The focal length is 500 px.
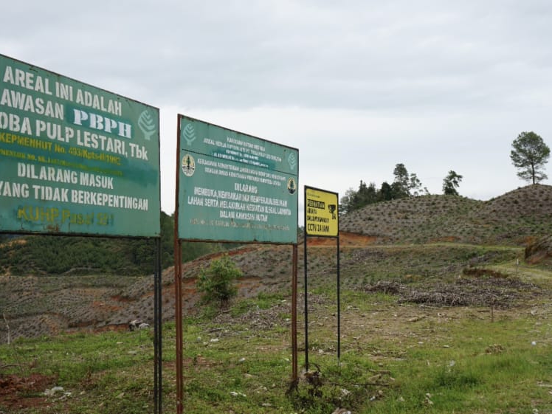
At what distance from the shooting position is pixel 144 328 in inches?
597

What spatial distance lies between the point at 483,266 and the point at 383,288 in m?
11.9

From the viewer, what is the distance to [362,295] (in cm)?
1834

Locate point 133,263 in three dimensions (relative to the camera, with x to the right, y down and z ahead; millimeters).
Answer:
(-17709, 7069, 62749)

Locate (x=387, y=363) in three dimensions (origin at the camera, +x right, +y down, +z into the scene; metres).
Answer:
(1.90, 2.67, 8.40)

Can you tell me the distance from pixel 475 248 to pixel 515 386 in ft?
108

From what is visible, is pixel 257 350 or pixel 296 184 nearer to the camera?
pixel 296 184

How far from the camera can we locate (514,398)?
232 inches

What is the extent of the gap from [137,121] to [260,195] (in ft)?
7.00

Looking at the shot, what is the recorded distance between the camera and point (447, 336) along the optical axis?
10.7 meters

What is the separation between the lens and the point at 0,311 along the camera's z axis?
1558 inches

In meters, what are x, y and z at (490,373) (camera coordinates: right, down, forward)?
(3.08, 2.39, 7.02)

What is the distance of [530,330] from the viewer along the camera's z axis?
10.8 meters

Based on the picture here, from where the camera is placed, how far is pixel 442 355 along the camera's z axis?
28.7 feet

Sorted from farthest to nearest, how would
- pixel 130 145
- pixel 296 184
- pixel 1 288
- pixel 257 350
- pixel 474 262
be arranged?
1. pixel 1 288
2. pixel 474 262
3. pixel 257 350
4. pixel 296 184
5. pixel 130 145

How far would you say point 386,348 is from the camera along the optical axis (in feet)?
31.6

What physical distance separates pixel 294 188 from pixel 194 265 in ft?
126

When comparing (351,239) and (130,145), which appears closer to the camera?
(130,145)

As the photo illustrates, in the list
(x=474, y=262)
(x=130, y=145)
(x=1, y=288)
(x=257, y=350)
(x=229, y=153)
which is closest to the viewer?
(x=130, y=145)

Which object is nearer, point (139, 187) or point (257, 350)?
point (139, 187)

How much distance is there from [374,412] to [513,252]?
105 ft

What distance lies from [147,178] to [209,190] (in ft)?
3.11

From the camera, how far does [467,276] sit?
85.7 feet
